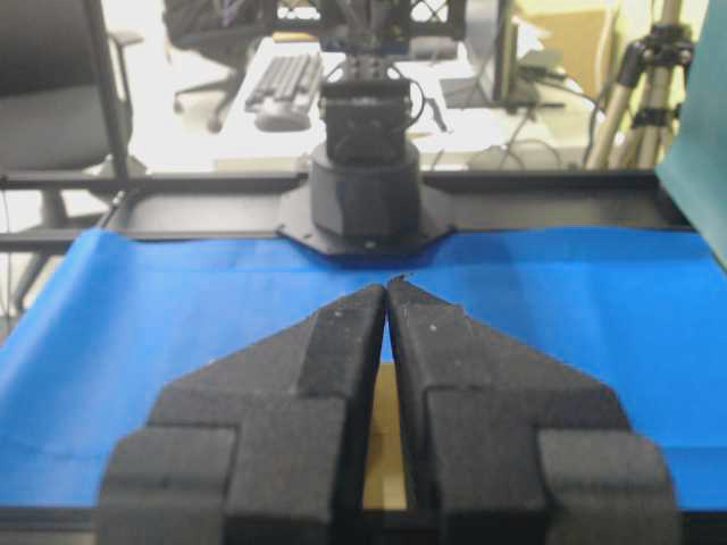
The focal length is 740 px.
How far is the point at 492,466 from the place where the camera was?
3.29 inches

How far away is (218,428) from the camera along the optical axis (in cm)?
8.1

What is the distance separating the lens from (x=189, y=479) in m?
0.080

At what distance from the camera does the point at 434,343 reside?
11.4cm

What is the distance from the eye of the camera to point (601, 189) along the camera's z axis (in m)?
0.747

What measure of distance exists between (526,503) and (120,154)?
2.490ft

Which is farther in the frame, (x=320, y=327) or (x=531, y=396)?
(x=320, y=327)

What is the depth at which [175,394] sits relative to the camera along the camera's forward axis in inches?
3.47

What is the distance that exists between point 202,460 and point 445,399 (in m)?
0.032

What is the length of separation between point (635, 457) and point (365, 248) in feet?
1.832

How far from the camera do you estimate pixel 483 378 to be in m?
0.099

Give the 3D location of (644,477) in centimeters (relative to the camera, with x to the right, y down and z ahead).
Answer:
(3.0, 2.1, 7.8)

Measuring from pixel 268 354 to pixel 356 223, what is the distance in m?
0.539

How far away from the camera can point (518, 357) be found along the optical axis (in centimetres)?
10.2

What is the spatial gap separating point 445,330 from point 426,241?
1.723 ft

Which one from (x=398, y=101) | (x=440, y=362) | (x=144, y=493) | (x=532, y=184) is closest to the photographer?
(x=144, y=493)

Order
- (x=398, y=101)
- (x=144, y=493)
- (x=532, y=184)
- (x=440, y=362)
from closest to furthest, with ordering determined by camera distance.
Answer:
(x=144, y=493), (x=440, y=362), (x=398, y=101), (x=532, y=184)

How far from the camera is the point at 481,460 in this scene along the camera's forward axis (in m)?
0.085

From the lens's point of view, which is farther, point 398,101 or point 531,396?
point 398,101

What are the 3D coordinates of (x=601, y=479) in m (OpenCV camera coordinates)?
(0.026, 0.021, 0.079)

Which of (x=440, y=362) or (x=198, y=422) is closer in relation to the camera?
(x=198, y=422)

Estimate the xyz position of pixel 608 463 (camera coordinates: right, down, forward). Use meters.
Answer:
(0.027, 0.019, 0.079)
